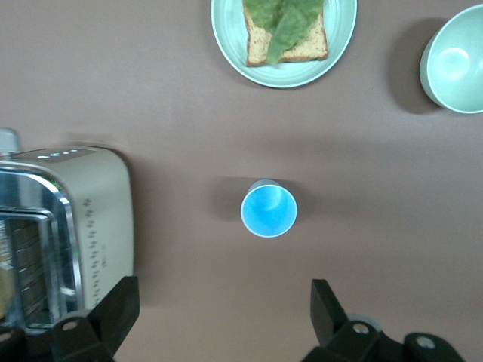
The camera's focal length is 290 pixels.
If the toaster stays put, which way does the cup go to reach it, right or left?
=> Left.
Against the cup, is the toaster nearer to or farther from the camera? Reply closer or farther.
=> Closer.
